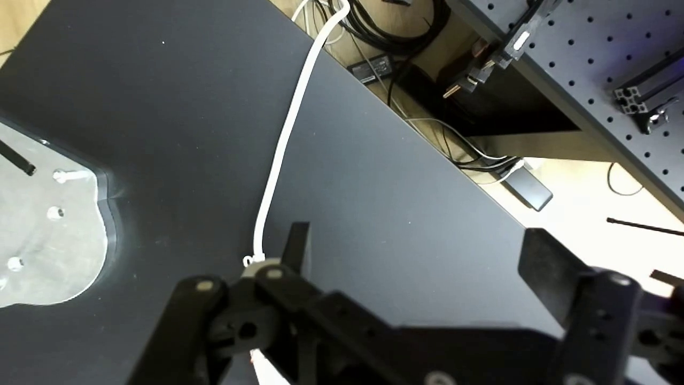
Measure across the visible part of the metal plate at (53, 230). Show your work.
True span ≈ 16.3 cm
Edge pixels: (53, 150), (53, 303)
Apparent span = 303 - 150 = 153 px
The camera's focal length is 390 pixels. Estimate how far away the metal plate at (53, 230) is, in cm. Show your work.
Depth = focal length × true span / apparent span = 390 × 16.3 / 153 = 41.5 cm
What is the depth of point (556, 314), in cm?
13.4
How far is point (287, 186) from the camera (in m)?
0.433
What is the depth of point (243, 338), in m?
0.114
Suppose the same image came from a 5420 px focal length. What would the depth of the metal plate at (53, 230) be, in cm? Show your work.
Depth = focal length × true span / apparent span = 5420 × 16.3 / 153 = 577.4 cm
